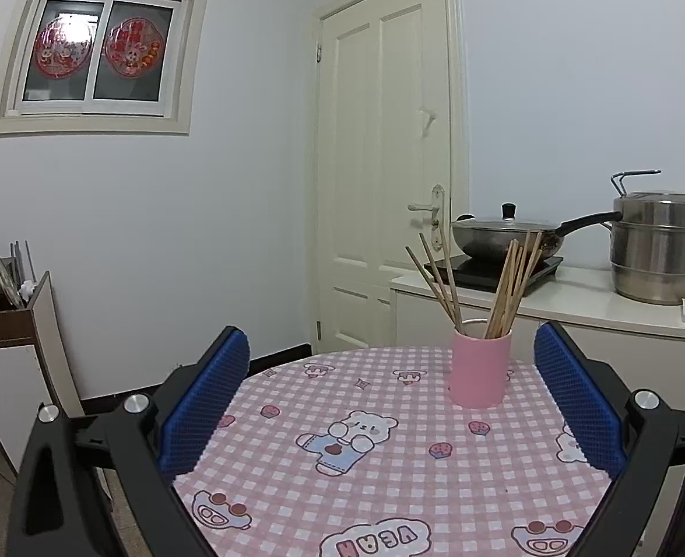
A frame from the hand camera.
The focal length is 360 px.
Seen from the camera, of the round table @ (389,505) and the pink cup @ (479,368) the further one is the pink cup.
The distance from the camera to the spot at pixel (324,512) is 292 millimeters.
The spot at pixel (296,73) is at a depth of 1766 millimeters.
